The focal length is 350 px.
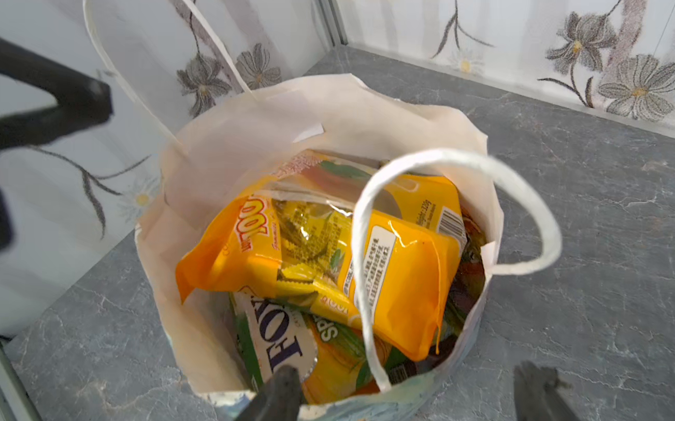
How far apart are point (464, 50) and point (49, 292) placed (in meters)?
0.76

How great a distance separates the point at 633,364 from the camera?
12.04 inches

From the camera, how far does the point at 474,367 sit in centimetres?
35.4

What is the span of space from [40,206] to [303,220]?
0.51 meters

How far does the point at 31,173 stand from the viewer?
0.55 m

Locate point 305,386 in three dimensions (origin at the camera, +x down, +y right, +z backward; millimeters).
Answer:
(96, -16, -220)

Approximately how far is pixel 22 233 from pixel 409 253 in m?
0.60

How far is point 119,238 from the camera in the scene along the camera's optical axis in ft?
2.16

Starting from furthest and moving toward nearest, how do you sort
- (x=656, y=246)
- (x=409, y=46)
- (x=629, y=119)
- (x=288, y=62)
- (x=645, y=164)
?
(x=288, y=62)
(x=409, y=46)
(x=629, y=119)
(x=645, y=164)
(x=656, y=246)

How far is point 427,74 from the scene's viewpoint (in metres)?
0.63

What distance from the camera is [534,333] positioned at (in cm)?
34.8

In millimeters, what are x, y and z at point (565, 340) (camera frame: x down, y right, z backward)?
(126, 237, -335)

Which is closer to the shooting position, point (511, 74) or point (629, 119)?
point (629, 119)

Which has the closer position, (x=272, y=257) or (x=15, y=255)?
(x=272, y=257)

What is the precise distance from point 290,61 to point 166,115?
0.857 ft

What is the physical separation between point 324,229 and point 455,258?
0.267 ft

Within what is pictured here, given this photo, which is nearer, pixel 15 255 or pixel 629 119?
pixel 629 119

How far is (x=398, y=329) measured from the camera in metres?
0.18

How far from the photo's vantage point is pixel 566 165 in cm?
43.9

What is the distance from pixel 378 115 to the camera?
249 millimetres

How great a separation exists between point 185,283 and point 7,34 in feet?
1.43

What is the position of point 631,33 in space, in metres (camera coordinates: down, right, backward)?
(-0.226, 0.400, -0.400)

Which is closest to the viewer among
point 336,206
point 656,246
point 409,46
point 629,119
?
point 336,206
